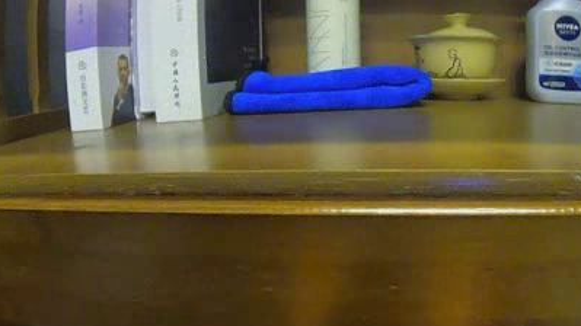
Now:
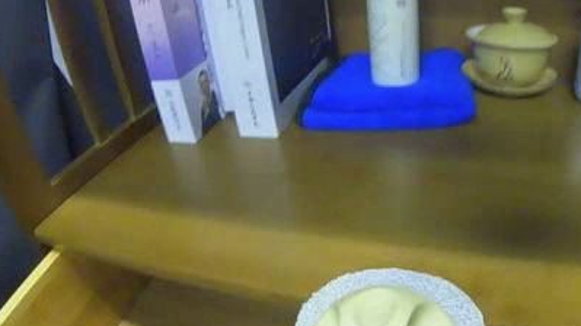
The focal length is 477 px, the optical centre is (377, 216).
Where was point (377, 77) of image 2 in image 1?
[316, 69]
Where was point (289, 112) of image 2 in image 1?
[216, 98]
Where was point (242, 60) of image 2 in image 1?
[173, 24]
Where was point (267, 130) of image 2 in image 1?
[189, 111]
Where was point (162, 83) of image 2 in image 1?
[78, 54]
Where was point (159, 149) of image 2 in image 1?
[59, 137]
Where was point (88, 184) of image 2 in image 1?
out of view
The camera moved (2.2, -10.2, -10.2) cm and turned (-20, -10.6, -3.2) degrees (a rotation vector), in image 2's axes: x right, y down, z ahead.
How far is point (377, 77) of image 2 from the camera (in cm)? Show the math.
Same point in image 1: (316, 69)
Lens distortion: too large to triangulate
Depth ~ 39.3 cm
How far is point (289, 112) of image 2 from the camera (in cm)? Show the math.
Same point in image 1: (216, 98)
Lens distortion: too large to triangulate
Depth ~ 37.2 cm
